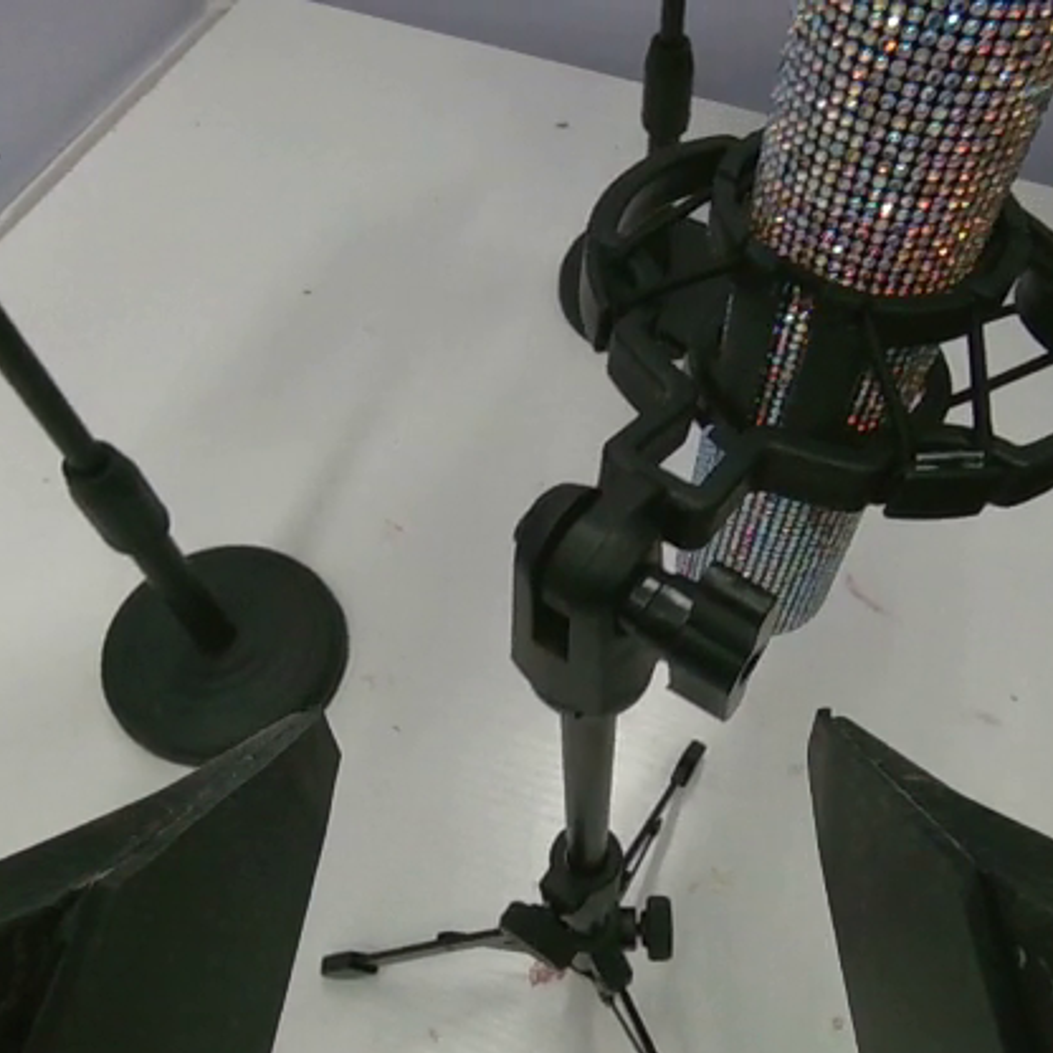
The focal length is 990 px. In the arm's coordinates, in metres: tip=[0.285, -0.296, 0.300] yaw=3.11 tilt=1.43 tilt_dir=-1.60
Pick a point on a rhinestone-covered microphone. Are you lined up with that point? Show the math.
Rhinestone-covered microphone: at (912, 102)
Where the gripper would land if lowered straight down: (595, 1043)
Error right in the image: about 0.045 m
Error up in the image: about 0.062 m
Image right, in the arm's axes = (cos(yaw), sin(yaw)) = (cos(3.11), sin(3.11)) = (-1.000, 0.032)
Image up, in the arm's axes = (-sin(yaw), cos(yaw)) = (-0.032, -1.000)
Move = error right * image right + error up * image up = 0.045 * (-1.000, 0.032) + 0.062 * (-0.032, -1.000) = (-0.047, -0.061) m
Goal = tip + move = (0.285, -0.296) + (-0.047, -0.061) = (0.238, -0.357) m
Distance to move = sqrt((-0.047)^2 + (-0.061)^2) = 0.077 m
Lined up (within 0.02 m)? 0.077 >= 0.02, so no
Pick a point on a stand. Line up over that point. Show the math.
Stand: at (226, 644)
Where the gripper would land if lowered straight down: (595, 1043)
Error right in the image: about -0.168 m
Error up in the image: about 0.162 m
Image right, in the arm's axes = (cos(yaw), sin(yaw)) = (cos(3.11), sin(3.11)) = (-1.000, 0.032)
Image up, in the arm's axes = (-sin(yaw), cos(yaw)) = (-0.032, -1.000)
Move = error right * image right + error up * image up = -0.168 * (-1.000, 0.032) + 0.162 * (-0.032, -1.000) = (0.163, -0.167) m
Goal = tip + move = (0.285, -0.296) + (0.163, -0.167) = (0.448, -0.463) m
Distance to move = sqrt(0.163^2 + (-0.167)^2) = 0.233 m
Lined up before the move (within 0.02 m)? 0.233 >= 0.02, so no
